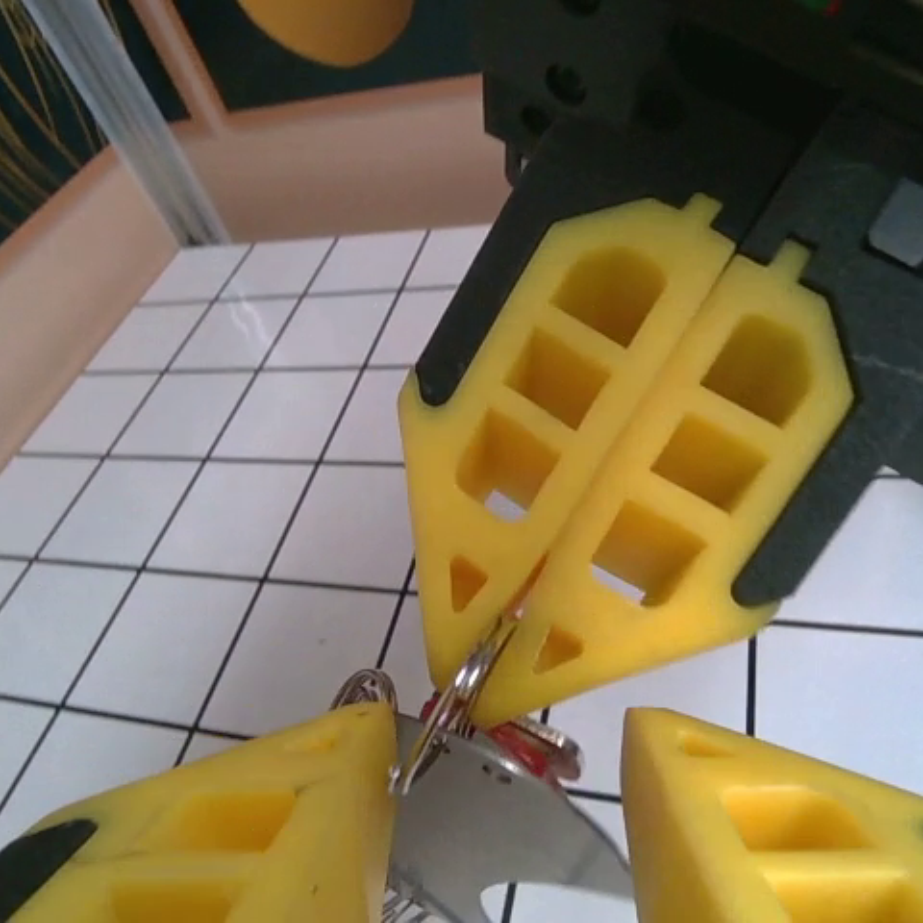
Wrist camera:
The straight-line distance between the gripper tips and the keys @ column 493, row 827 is 0.016 metres.
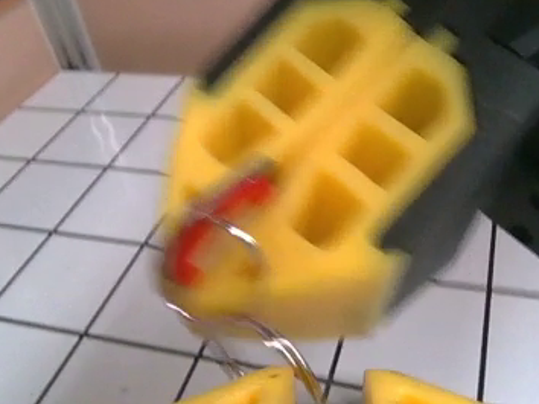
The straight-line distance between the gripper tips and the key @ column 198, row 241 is 0.032 metres.
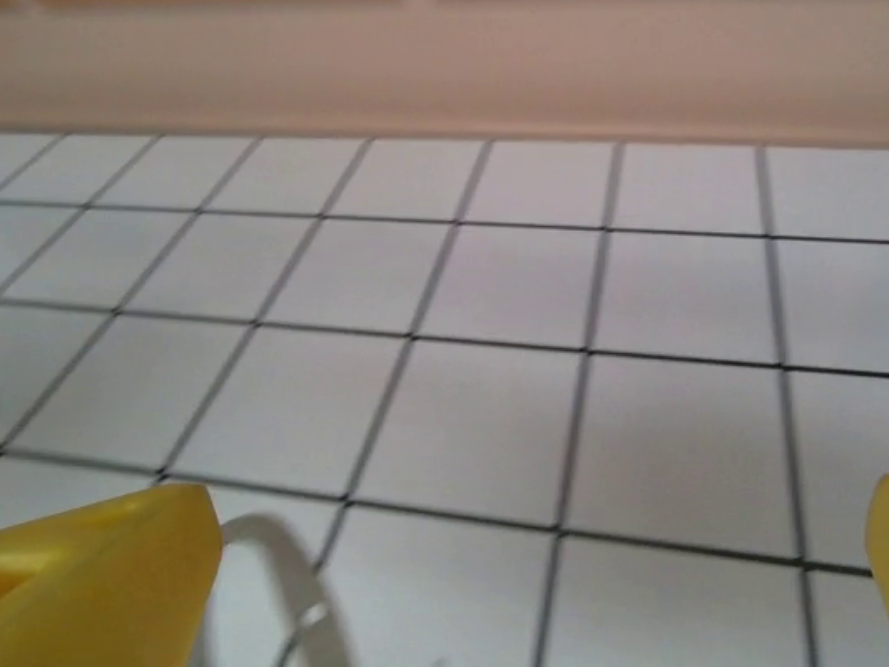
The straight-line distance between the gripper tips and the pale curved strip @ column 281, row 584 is 0.236 metres.
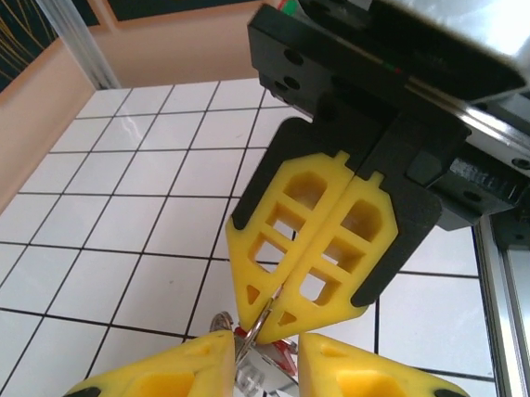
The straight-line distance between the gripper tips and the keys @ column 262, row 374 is 0.033 metres.
